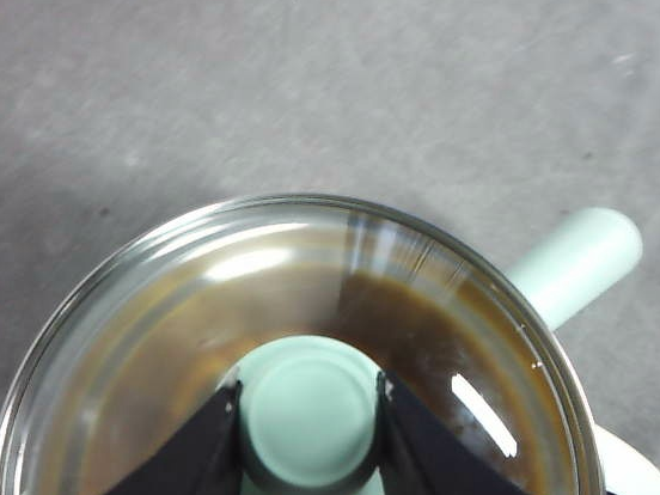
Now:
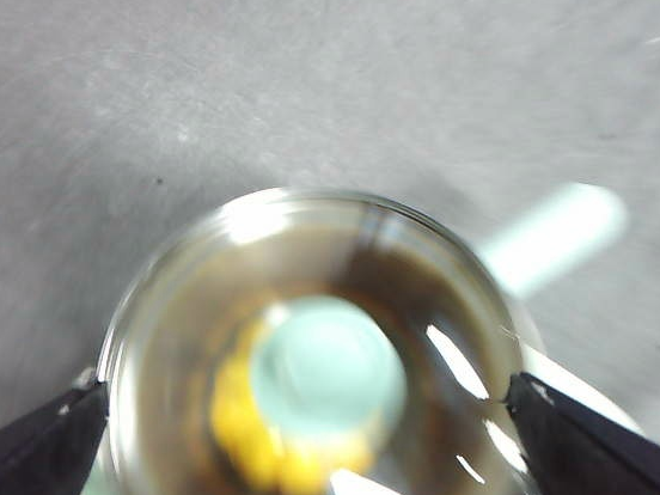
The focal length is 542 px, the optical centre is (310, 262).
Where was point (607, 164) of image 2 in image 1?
[589, 184]
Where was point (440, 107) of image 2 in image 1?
[413, 126]
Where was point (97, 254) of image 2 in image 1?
[30, 299]
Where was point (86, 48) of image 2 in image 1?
[16, 63]
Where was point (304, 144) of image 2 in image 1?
[269, 167]
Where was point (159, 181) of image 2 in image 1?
[104, 211]
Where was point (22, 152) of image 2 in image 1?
out of view
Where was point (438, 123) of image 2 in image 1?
[412, 144]
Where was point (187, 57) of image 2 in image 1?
[134, 74]
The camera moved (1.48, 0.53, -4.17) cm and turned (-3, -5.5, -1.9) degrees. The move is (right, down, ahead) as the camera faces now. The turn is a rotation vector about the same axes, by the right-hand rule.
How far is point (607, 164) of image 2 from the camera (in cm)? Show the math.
Match in image 1: (589, 184)
Lens distortion: small
With the camera's turn undone = (589, 184) rotated by (3, 5.5, 1.9) degrees = (665, 160)
Parallax in x = 665 − 607 = 58 px
Pixels from centre = 665 − 310 = 355 px
Depth = (focal length × move right − pixels from centre × move ahead) ÷ parallax = (542 × 1.48 − 355 × (-4.17)) ÷ 58 = (802.16 − (-1480.35)) ÷ 58 = 2282.51 ÷ 58 = 39.4 cm
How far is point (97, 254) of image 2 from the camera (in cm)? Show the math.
Match in image 1: (30, 299)
Lens distortion: small
With the camera's turn undone = (30, 299) rotated by (3, 5.5, 1.9) degrees = (93, 262)
Parallax in y = 262 − 254 = 8 px, too small to triangulate
Estimated depth ≈ 36.3 cm
